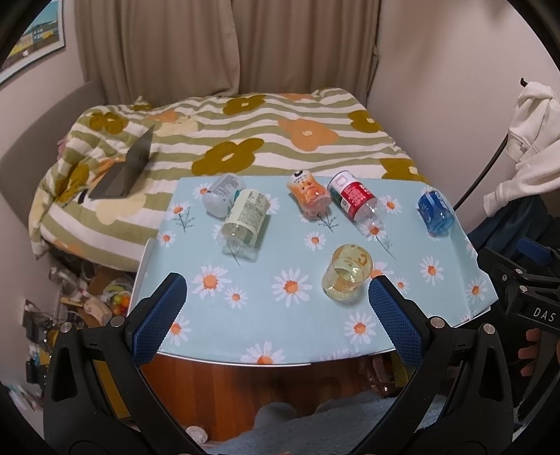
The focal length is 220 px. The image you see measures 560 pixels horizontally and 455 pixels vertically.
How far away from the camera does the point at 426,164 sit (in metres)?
0.892

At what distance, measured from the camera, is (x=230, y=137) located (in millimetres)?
927

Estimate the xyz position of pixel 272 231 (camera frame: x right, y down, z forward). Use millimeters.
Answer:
(-14, 8, 407)

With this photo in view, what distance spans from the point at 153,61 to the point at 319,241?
165.2 cm

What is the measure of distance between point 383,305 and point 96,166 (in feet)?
3.965

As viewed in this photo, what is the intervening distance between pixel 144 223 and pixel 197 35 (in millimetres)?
1220

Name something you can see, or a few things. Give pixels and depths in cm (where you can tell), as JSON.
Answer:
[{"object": "daisy tablecloth", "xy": [294, 315], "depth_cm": 31.4}, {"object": "clear yellow-tinted cup", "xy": [347, 272]}, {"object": "laptop", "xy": [129, 170], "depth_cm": 65.7}]

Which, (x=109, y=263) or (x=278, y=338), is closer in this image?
(x=278, y=338)

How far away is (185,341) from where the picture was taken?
27.5cm

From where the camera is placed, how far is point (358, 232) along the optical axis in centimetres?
41.1

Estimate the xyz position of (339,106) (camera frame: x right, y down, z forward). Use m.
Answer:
(0.372, -0.751, 1.163)

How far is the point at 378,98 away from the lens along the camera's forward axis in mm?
1195

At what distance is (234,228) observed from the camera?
0.342m

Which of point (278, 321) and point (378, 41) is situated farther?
point (378, 41)

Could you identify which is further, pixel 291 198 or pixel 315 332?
pixel 291 198

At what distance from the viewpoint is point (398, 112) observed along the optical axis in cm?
103.0

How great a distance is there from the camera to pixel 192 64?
106.7cm

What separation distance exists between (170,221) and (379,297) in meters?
0.418
